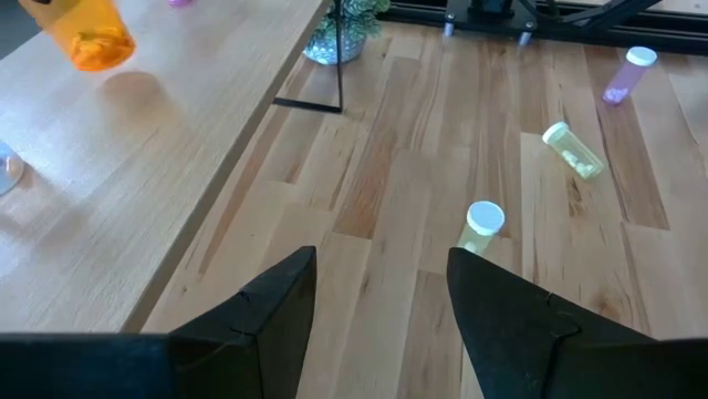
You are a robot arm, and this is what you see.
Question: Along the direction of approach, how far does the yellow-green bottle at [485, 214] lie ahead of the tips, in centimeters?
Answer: The yellow-green bottle at [485, 214] is 15.3 centimeters ahead.

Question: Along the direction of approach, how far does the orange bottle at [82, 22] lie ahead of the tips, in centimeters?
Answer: The orange bottle at [82, 22] is 13.6 centimeters ahead.

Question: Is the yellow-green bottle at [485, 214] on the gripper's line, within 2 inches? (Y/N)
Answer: N

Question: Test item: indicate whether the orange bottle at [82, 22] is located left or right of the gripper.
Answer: Left, no doubt.

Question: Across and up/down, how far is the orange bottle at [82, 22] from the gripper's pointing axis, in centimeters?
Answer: Move 17.3 centimeters left and 8.4 centimeters up.

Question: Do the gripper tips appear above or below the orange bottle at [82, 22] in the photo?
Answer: In the photo, the gripper tips are below the orange bottle at [82, 22].

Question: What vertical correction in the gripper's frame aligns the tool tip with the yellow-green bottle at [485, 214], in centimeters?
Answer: The gripper should go 4.4 centimeters down.

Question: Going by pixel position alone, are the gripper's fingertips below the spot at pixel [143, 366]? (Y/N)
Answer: N.

